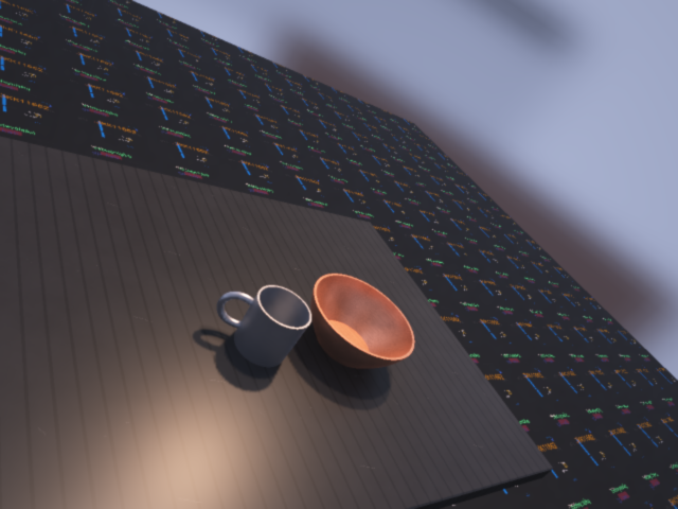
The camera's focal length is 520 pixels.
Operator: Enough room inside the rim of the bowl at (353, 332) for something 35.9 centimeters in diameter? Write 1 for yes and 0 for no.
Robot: 0
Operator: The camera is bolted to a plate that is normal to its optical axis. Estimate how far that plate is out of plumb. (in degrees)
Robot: 26
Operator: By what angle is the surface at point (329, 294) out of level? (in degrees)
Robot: 59
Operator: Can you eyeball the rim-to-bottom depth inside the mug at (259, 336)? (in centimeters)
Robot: 7.3
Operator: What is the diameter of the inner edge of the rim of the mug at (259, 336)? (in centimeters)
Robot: 7.3
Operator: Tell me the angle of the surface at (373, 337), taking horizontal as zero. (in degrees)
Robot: 51
